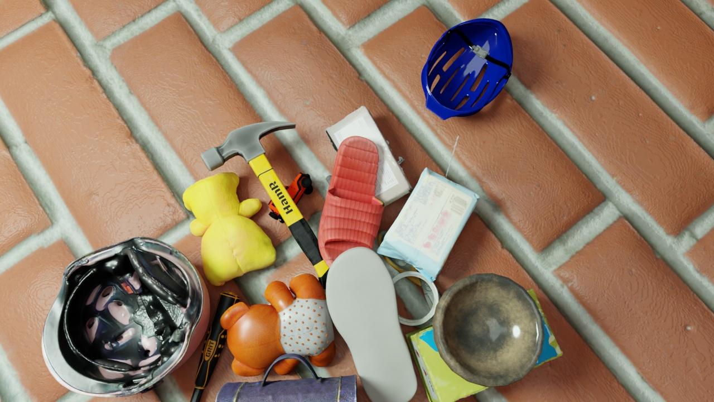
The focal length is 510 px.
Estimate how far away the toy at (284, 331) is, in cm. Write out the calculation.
Edges: (226, 342), (330, 316)
True size parallel to the image plane ≈ 17.5 cm
Size in pixels = √((330 - 226)² + (342 - 316)²) = 107 px
Distance from the camera = focal length × true size / size in pixels = 510 × 17.5 / 107 = 83.4 cm
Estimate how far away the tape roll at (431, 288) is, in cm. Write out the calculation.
Edges: (414, 271), (414, 326)
True size parallel to the image plane ≈ 9.5 cm
Size in pixels = 326 - 271 = 55 px
Distance from the camera = focal length × true size / size in pixels = 510 × 9.5 / 55 = 88.1 cm
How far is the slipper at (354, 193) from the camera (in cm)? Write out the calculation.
Edges: (360, 136), (329, 266)
True size parallel to the image plane ≈ 22.5 cm
Size in pixels = √((360 - 329)² + (266 - 136)²) = 134 px
Distance from the camera = focal length × true size / size in pixels = 510 × 22.5 / 134 = 85.6 cm
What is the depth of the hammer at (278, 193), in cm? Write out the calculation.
Edges: (203, 152), (327, 279)
True size parallel to the image plane ≈ 30.7 cm
Size in pixels = √((327 - 203)² + (279 - 152)²) = 177 px
Distance from the camera = focal length × true size / size in pixels = 510 × 30.7 / 177 = 88.5 cm
